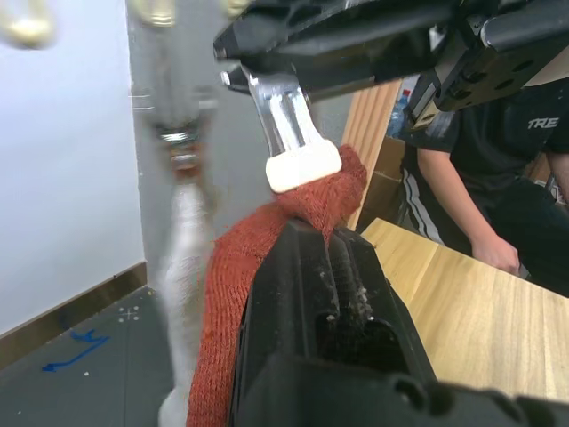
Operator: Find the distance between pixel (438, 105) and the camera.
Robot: It's 126 millimetres away.
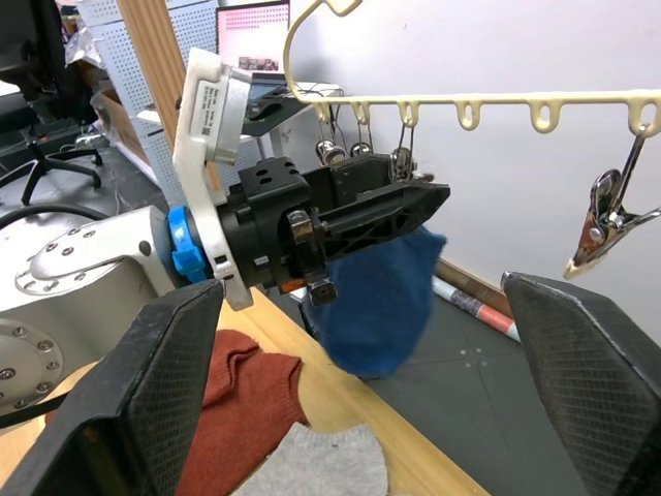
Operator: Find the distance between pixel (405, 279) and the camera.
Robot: It's 301 millimetres away.
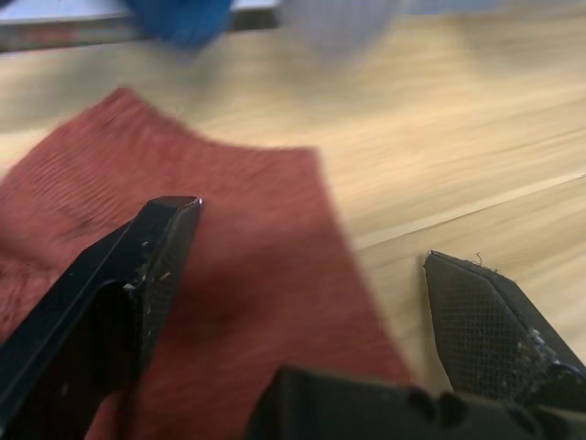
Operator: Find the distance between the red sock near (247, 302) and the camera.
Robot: It's 93 millimetres away.
